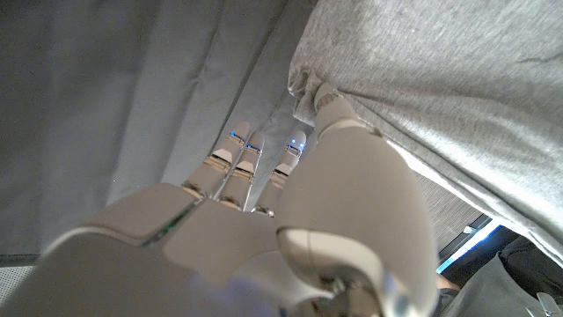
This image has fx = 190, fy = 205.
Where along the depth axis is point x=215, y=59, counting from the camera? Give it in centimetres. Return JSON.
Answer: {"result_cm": 37.9}
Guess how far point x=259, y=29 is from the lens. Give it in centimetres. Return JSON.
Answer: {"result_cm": 38.8}
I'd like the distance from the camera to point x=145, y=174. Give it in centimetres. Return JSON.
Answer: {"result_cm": 43.4}
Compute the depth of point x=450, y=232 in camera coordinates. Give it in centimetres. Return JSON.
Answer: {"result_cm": 150.5}
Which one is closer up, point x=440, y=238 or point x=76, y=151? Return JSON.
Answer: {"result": "point x=76, y=151"}
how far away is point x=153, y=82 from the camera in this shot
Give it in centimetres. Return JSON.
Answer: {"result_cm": 35.5}
